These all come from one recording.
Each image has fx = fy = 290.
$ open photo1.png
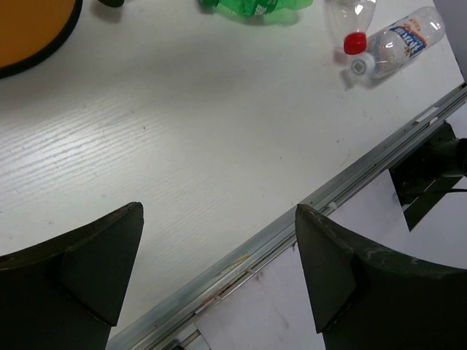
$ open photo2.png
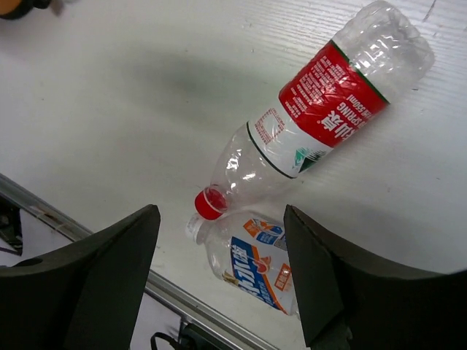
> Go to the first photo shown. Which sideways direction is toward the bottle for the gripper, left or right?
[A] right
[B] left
A
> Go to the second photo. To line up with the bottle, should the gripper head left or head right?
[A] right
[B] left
A
